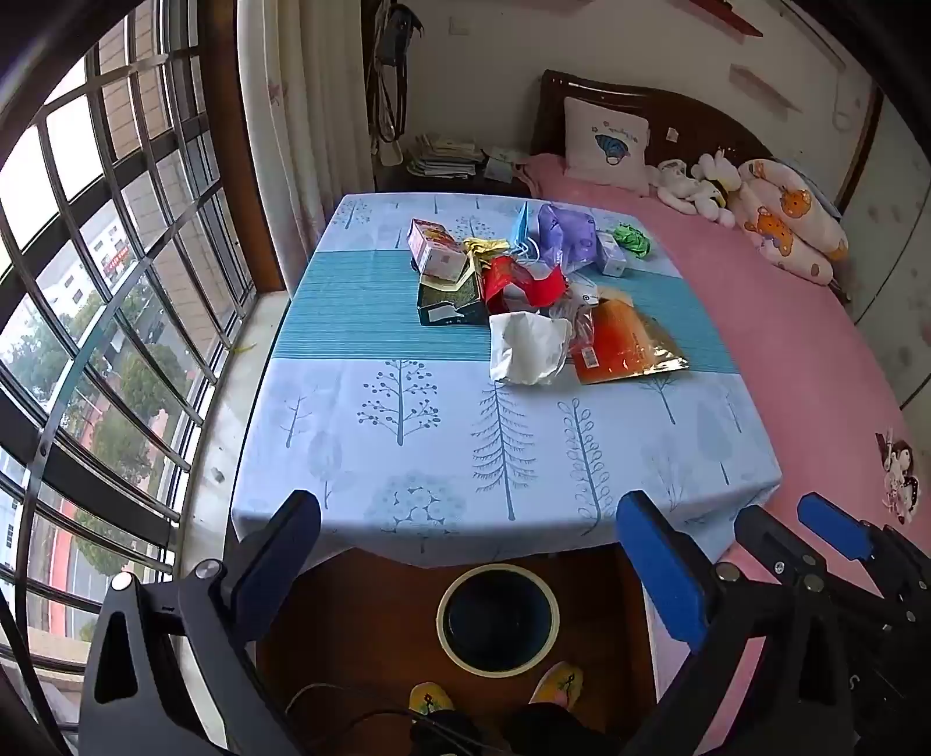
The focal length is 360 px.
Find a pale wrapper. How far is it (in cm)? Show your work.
Location: (528, 342)
Opposite edges: (491, 348), (567, 348)
Size in the image = 567 - 491 = 76 px
Actual size ≈ 7.9 cm
Distance from the camera = focal length · actual size / size in the image = 360 · 7.9 / 76 = 37.4 cm
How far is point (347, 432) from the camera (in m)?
0.343
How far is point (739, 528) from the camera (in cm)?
11.2
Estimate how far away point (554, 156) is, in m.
1.180
